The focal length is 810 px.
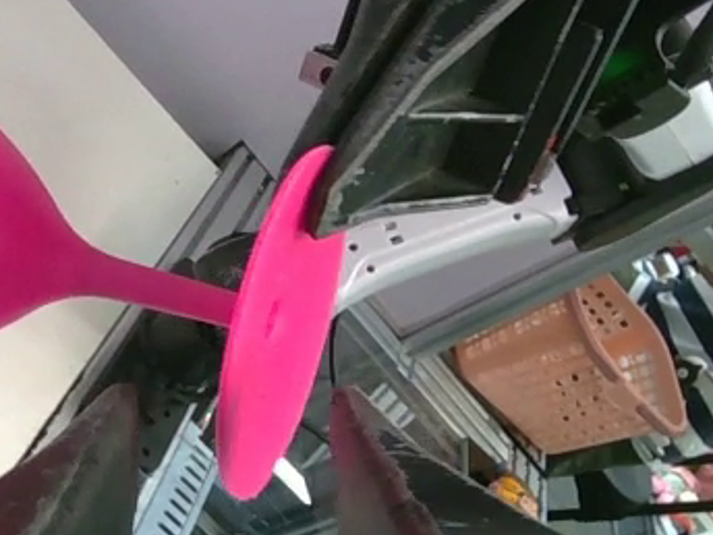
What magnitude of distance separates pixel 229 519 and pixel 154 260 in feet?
0.727

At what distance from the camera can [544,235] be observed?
573 millimetres

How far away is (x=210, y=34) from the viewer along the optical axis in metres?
0.801

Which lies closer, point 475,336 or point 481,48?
point 481,48

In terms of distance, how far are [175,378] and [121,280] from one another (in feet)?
1.390

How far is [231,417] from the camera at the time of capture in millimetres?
139

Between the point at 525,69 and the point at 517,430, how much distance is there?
0.919 meters

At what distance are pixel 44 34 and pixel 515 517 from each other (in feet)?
2.299

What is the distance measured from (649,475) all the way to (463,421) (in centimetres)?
128.6

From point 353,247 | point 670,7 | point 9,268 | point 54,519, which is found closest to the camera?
point 54,519

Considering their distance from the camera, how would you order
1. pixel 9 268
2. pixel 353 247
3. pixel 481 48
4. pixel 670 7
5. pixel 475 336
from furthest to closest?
pixel 475 336 → pixel 353 247 → pixel 670 7 → pixel 481 48 → pixel 9 268

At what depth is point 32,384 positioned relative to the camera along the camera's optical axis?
50.5cm

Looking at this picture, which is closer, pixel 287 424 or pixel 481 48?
pixel 287 424

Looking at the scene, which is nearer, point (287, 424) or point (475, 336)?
point (287, 424)

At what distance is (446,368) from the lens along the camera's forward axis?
1004 mm

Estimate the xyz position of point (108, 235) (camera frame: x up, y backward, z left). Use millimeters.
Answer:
(26, -631, 199)

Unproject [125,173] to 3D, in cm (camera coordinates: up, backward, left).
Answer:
(8.2, -68.5, 20.1)

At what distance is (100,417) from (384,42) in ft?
0.344

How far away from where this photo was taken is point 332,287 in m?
0.201

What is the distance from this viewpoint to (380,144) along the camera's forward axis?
6.80 inches

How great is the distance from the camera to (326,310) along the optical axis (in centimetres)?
19.9

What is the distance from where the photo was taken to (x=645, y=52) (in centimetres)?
33.0

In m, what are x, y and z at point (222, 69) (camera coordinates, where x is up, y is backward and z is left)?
(0.200, -0.817, 0.137)
